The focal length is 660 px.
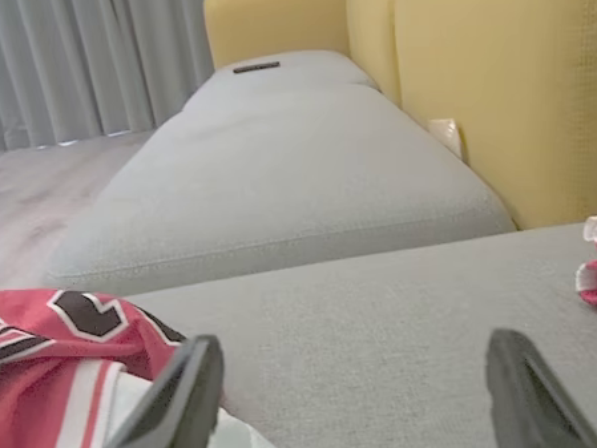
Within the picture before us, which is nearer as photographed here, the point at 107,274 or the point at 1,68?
the point at 107,274

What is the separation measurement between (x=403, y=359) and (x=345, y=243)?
36.8 centimetres

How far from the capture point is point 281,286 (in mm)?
474

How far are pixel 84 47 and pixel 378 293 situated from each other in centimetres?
376.3

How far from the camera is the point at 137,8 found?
3791 mm

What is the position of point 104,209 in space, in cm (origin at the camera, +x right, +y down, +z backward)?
(-24.9, -1.7, -86.9)

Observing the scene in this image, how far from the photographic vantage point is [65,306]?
29.6 centimetres

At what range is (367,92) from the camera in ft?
4.934

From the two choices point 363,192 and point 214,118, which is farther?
point 214,118

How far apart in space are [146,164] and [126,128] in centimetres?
305.6

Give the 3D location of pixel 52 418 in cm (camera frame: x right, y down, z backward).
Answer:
(-9.8, 7.7, -25.9)

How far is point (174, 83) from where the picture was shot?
3922mm

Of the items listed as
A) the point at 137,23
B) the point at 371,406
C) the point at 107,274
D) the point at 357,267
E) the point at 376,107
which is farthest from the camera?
the point at 137,23

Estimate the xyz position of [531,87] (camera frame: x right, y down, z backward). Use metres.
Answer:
(0.248, -0.146, -0.702)

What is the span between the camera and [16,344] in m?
0.264

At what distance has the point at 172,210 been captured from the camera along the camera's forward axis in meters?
0.794

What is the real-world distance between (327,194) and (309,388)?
45.3cm

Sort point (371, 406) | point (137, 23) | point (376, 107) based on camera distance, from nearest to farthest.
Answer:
point (371, 406) → point (376, 107) → point (137, 23)

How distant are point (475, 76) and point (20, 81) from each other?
11.501 ft

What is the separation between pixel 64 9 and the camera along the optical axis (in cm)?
377.9

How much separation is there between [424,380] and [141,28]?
3.799 meters

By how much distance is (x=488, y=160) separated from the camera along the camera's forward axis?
0.881 metres

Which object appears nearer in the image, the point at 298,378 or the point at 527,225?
the point at 298,378
